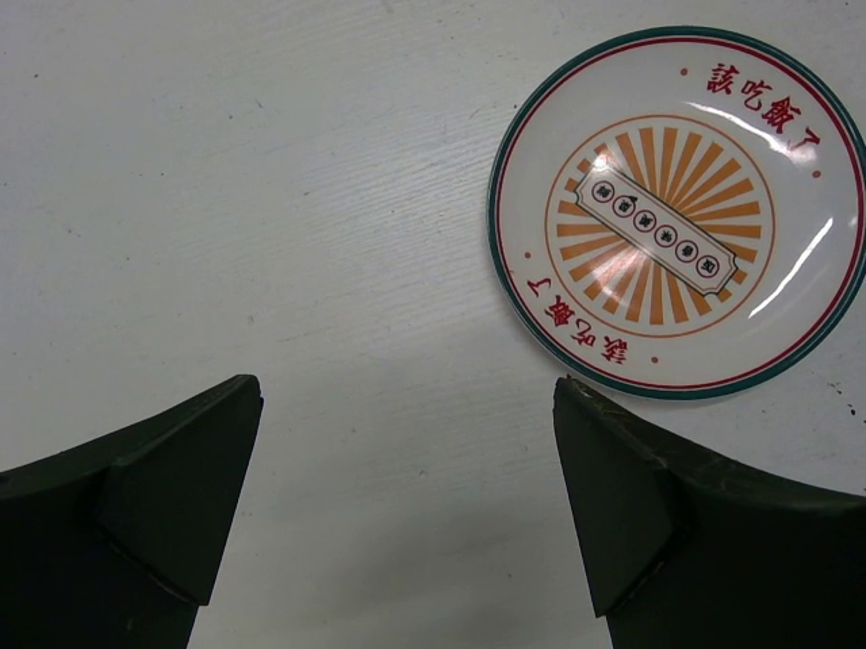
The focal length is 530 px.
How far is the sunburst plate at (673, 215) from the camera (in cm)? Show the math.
Actual span ≈ 18.3 cm
Opposite edges: (675, 29), (675, 398)
Apparent span = 398 - 29 = 369 px
Distance from the camera = focal length · actual span / apparent span = 530 · 18.3 / 369 = 26.3 cm
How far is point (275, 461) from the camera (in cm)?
28.7
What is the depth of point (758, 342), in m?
0.256
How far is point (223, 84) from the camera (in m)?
0.293
